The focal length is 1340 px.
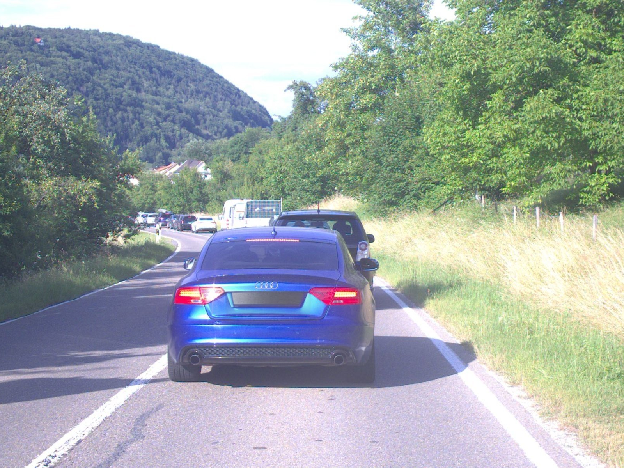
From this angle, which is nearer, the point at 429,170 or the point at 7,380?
the point at 7,380

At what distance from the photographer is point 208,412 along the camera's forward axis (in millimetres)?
10281

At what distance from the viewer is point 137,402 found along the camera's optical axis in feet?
35.2

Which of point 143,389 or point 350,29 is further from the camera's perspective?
point 350,29

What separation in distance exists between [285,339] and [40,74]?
102 ft

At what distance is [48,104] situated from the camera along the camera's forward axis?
3861 centimetres

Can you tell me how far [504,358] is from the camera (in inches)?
534

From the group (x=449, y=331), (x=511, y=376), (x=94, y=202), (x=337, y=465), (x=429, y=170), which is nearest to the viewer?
(x=337, y=465)

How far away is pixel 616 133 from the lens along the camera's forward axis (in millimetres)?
37374

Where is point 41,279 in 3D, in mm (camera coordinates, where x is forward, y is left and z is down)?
(24844, 5013, 834)

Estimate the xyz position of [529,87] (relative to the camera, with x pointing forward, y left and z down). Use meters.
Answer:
(39.30, -6.39, -4.29)

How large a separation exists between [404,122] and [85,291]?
43973 millimetres

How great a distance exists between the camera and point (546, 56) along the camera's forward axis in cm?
3724

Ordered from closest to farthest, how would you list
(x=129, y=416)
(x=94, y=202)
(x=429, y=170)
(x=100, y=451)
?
(x=100, y=451) → (x=129, y=416) → (x=94, y=202) → (x=429, y=170)

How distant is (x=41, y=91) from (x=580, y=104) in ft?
52.3

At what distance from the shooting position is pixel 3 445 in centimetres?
855

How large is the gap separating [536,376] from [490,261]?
16.3 metres

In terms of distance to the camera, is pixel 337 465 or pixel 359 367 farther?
pixel 359 367

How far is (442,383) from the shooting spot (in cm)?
1208

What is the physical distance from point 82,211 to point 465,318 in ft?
67.1

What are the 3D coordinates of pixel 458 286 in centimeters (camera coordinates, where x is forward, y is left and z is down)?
(2547, -279, 99)

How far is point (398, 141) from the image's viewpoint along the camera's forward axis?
216ft

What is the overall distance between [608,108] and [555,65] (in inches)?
82.9
